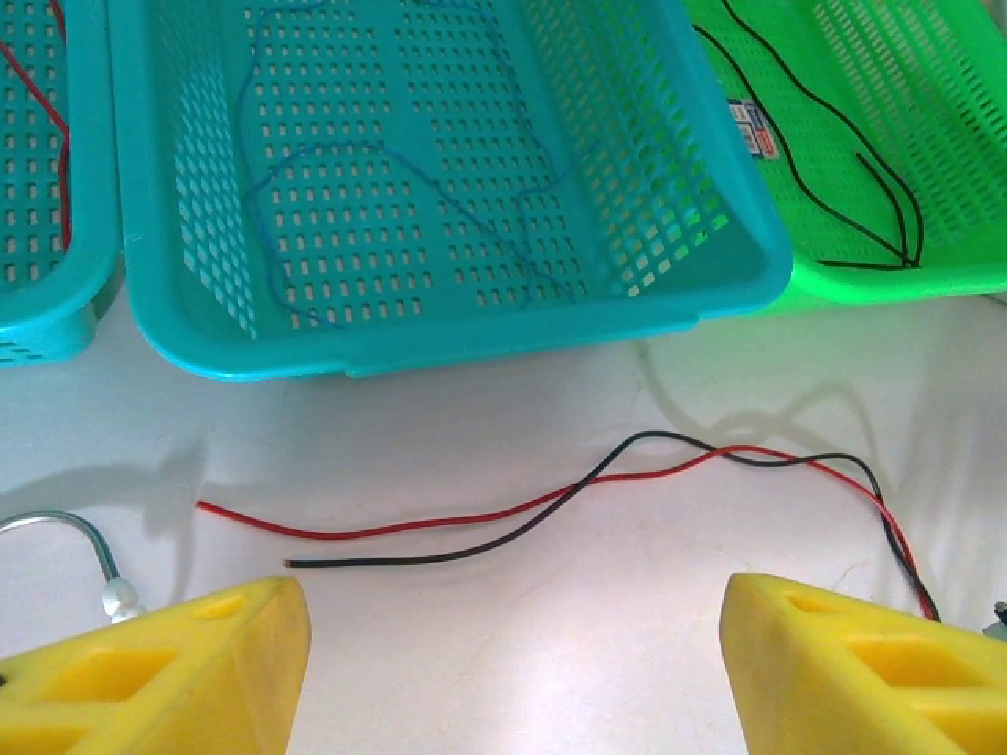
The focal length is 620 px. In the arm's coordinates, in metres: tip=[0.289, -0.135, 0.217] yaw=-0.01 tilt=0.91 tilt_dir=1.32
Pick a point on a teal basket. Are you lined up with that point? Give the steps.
Teal basket: pixel (466, 181)
Spot straight below the gripper: (385, 642)
Gap right in the picture ≈ 0.029 m
Gap up in the picture ≈ 0.253 m
Picture right, in the arm's axes = (cos(yaw), sin(yaw)) = (cos(-0.01), sin(-0.01)) = (1.000, -0.010)
Picture up, in the arm's axes = (-sin(yaw), cos(yaw)) = (0.010, 1.000)
Move = gap right · picture right + gap up · picture up = 0.029 · (1.000, -0.010) + 0.253 · (0.010, 1.000) = (0.032, 0.253) m
Target = tip + move = (0.289, -0.135) + (0.032, 0.253) = (0.321, 0.118) m
Distance to move = √(0.032² + 0.253²) = 0.255 m
Lined up (within 0.02 m)? 0.255 ≥ 0.02, so no
